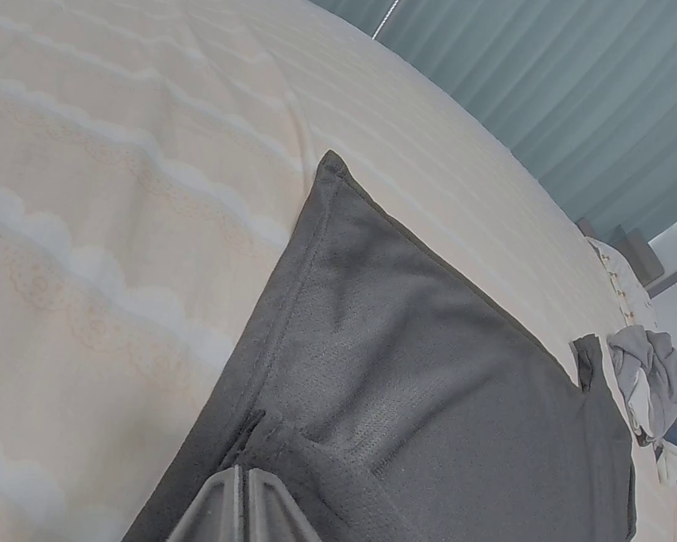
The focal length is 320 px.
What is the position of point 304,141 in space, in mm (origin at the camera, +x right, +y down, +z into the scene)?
(-22, -98, 240)

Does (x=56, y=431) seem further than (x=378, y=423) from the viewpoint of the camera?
No

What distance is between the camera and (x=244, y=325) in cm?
12.9

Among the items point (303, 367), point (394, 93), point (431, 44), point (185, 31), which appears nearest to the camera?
point (303, 367)

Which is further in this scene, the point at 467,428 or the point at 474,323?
the point at 474,323

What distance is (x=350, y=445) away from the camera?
121 mm

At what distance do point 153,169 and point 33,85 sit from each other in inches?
4.67

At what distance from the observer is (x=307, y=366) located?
0.129 m

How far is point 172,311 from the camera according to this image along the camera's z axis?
0.366ft

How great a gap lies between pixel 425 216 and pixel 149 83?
0.813 ft

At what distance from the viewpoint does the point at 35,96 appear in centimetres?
12.9

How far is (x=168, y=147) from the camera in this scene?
16.0cm

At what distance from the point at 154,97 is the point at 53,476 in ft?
0.725

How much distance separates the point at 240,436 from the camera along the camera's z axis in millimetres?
98

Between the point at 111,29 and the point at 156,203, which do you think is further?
the point at 111,29

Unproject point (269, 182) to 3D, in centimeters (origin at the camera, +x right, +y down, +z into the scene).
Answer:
(-4.0, -5.5, 19.3)

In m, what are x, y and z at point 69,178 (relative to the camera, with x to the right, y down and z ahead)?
(-0.119, -0.048, 0.113)

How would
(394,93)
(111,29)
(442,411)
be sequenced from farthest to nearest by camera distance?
(394,93)
(111,29)
(442,411)

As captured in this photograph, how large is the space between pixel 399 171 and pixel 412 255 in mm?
127

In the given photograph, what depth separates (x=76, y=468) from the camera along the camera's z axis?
0.063 metres

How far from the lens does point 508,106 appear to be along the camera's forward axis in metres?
1.400

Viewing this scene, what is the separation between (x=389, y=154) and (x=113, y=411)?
1.087 feet

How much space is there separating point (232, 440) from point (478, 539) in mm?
137
